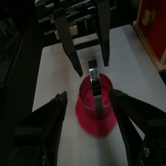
**Which of point (4, 114) and point (89, 39) is the camera farther from? Reply in plain English.**
From the camera's viewpoint, the farther of point (4, 114) and point (89, 39) is point (89, 39).

**Which of point (111, 128) and point (148, 27) is the camera farther from? Reply in plain English.**
From the camera's viewpoint, the farther of point (111, 128) and point (148, 27) is point (148, 27).

**Which of point (81, 137) and point (45, 85) is the camera farther from? Reply in plain English.**
From the camera's viewpoint, the farther of point (81, 137) and point (45, 85) is point (45, 85).

**How far is point (89, 39) from point (133, 36)? I need it in m. Reply in plain English.**
Measured point to point, point (89, 39) and point (133, 36) are 0.125 metres apart.

**Estimate the camera's range to point (133, 36). I need it in m. Reply in plain English.**
From where the picture was taken, point (133, 36) is about 0.275 metres away.

